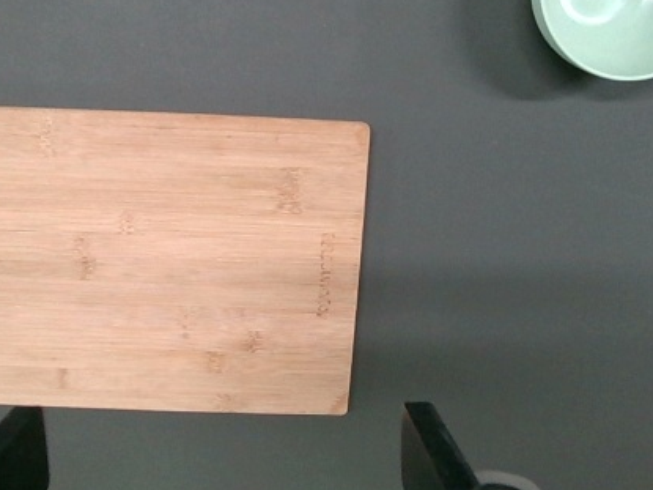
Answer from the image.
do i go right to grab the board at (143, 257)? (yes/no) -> No
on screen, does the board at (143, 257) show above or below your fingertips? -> Above
